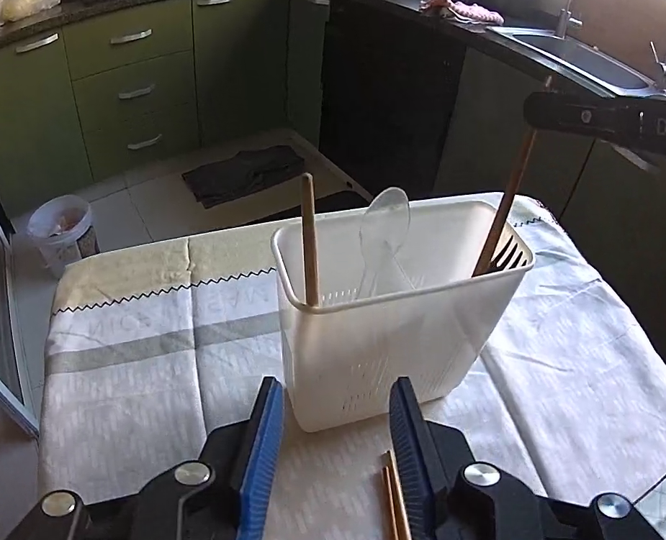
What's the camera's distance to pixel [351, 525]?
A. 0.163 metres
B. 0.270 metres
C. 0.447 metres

B.

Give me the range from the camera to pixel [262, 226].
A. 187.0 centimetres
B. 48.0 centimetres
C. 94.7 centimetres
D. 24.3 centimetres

B.

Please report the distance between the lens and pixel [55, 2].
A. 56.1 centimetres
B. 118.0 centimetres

B.

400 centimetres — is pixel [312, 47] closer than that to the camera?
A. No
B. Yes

B.

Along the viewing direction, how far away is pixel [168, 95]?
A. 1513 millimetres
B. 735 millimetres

A.

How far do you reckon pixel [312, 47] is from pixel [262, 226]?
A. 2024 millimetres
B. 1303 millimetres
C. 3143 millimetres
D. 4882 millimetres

B.

